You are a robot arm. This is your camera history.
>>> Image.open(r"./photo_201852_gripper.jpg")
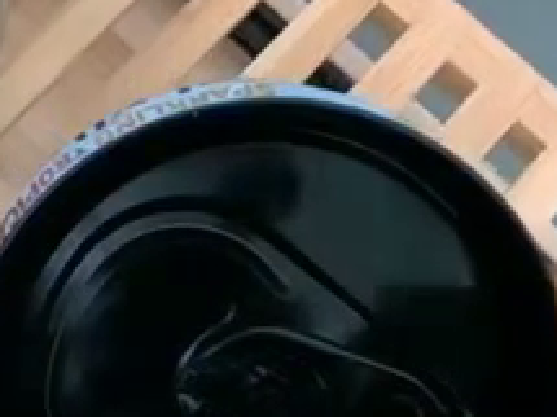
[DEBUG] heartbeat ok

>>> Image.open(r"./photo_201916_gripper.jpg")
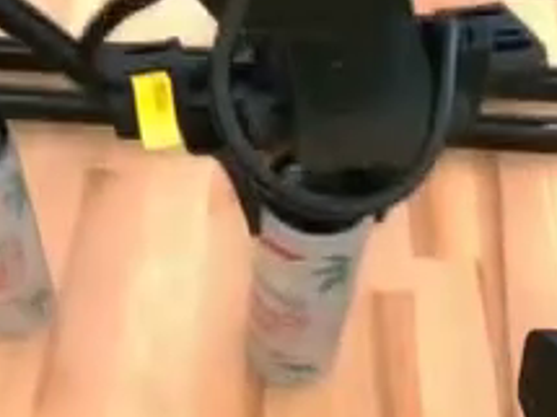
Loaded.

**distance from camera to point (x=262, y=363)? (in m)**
0.501 m

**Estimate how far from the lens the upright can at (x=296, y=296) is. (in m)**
0.432 m

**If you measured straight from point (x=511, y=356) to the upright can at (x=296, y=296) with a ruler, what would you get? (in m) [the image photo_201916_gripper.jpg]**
0.177 m

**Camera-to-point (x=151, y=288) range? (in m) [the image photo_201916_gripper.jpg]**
0.543 m

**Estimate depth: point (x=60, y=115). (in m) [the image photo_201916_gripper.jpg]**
0.622 m

